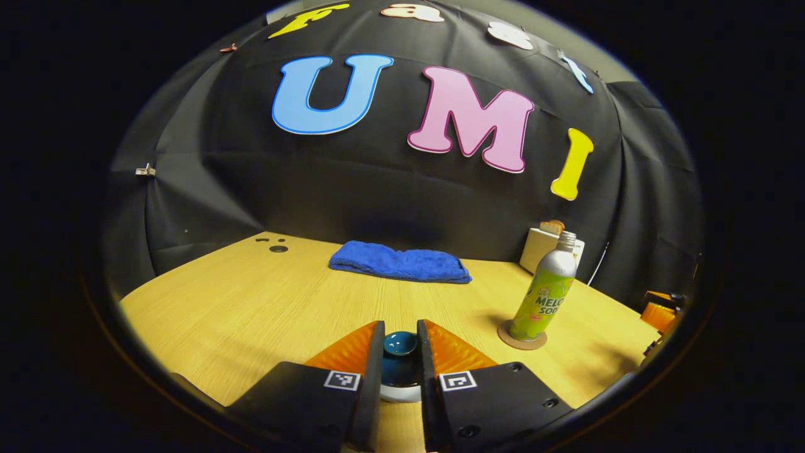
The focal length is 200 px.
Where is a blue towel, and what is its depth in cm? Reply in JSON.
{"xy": [400, 262], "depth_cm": 47.7}
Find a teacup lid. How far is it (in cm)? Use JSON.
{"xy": [400, 345], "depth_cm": 11.0}
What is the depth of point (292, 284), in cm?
32.5
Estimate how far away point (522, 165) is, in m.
0.47
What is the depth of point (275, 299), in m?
0.26
